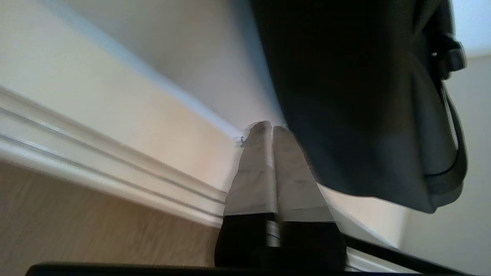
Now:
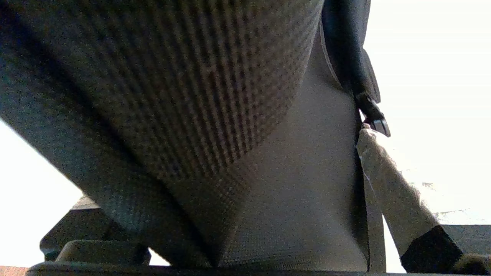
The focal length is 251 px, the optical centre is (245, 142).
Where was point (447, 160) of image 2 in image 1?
out of view
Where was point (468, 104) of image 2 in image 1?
out of view
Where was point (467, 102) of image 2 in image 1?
out of view
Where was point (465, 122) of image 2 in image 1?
out of view
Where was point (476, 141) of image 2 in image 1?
out of view
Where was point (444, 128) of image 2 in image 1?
out of view
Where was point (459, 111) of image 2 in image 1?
out of view
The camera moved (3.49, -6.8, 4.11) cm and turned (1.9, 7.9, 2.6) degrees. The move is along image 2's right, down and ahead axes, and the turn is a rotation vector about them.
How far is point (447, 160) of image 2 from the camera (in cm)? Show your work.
Match in image 1: out of view, so can't triangulate
Depth by eye ≈ 50.2 cm
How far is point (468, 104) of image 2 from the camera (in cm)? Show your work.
Match in image 1: out of view, so can't triangulate
Depth by eye ≈ 52.7 cm
